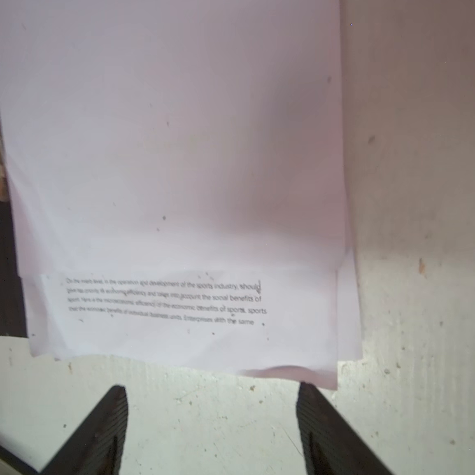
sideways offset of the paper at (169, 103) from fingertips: left by 0.8 inches
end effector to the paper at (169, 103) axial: 4.3 inches
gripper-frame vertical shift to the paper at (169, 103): up by 3.3 inches
